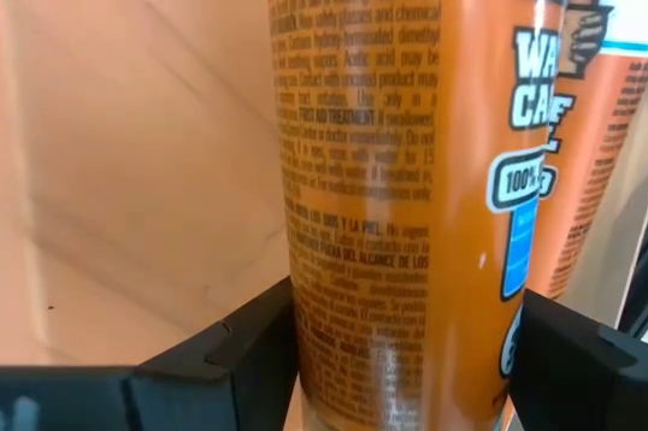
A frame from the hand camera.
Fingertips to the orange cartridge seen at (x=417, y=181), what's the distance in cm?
5.6 centimeters
